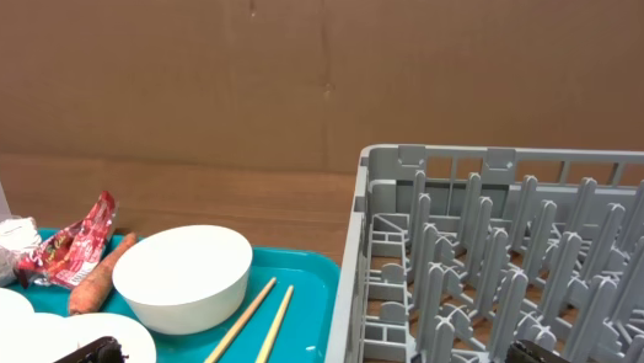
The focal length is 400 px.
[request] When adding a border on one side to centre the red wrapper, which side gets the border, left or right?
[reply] Left.
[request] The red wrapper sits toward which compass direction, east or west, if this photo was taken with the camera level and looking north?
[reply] West.
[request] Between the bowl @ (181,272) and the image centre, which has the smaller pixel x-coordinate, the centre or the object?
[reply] The object.
